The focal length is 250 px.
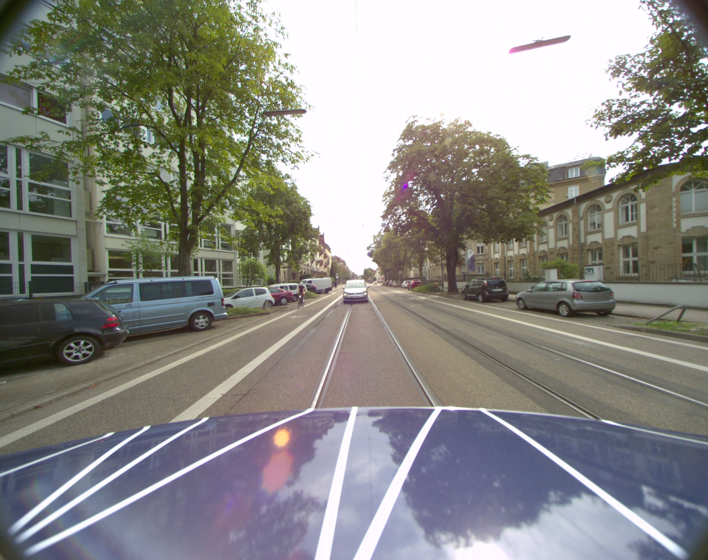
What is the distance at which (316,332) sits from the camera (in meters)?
8.45

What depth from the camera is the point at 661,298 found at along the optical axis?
413 inches

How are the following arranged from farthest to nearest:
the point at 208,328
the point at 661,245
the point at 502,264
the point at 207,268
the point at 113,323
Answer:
the point at 502,264, the point at 207,268, the point at 661,245, the point at 208,328, the point at 113,323

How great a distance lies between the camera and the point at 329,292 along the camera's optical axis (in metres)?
37.1

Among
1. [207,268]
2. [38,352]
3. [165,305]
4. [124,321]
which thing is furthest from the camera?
[207,268]

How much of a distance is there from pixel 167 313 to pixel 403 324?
8016 millimetres

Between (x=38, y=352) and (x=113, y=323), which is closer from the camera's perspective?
(x=38, y=352)

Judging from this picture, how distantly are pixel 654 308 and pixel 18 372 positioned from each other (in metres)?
20.3

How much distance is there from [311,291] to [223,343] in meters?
20.1

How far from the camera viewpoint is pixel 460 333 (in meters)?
7.51

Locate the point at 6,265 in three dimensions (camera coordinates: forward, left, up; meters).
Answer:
(10.63, 14.89, 0.76)

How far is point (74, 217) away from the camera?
12.4 metres

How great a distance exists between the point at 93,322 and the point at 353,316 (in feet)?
28.0

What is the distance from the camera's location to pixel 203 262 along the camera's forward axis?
27.8 m

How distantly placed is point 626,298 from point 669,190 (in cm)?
958

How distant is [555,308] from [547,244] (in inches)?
757

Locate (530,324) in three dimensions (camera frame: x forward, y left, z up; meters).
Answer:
(8.67, -6.11, -1.47)

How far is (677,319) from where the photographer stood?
8437 mm

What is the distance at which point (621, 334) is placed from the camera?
7319mm

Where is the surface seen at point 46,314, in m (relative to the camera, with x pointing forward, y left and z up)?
(5.12, 6.36, -0.64)

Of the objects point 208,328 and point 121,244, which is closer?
point 208,328

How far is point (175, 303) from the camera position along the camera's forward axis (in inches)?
327

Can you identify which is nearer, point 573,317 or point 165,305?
point 165,305
